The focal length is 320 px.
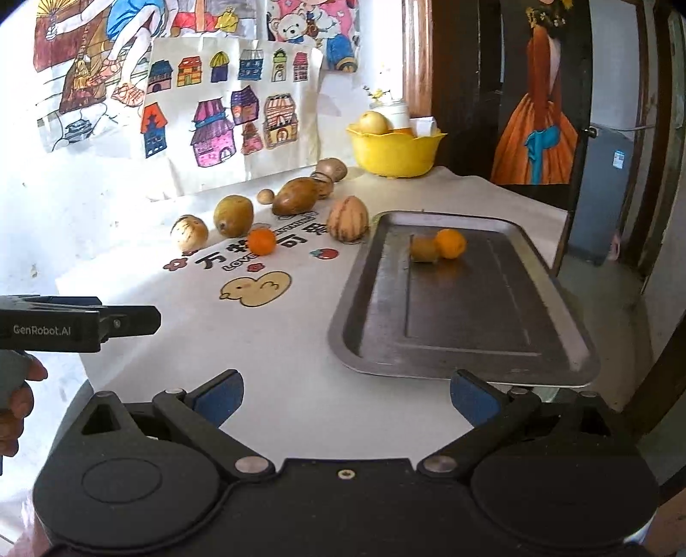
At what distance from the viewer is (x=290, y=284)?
12.05 inches

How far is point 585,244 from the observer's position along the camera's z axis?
157.4 cm

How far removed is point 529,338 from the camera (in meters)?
0.227

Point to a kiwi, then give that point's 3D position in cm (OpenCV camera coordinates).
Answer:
(423, 249), at (8.1, -4.8, 32.7)

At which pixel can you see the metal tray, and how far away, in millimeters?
(472, 351), 221 millimeters

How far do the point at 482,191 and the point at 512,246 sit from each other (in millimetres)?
264

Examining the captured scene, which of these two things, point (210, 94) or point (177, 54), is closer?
point (177, 54)

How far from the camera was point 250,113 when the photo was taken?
1.535 feet

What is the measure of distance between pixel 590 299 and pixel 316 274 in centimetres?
164.8

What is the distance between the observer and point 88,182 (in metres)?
0.316

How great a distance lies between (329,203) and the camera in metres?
0.501

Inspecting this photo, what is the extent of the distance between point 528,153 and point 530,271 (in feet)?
2.977

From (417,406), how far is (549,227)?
16.70 inches

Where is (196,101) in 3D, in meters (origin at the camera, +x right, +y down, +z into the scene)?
(-0.230, -0.296, 0.386)

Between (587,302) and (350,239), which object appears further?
(587,302)

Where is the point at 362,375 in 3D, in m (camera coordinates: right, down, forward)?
(0.011, 0.054, 0.212)

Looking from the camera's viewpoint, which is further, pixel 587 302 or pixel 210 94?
pixel 587 302

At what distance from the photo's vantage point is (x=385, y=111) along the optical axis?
0.549 metres

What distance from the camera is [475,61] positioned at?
0.673 m
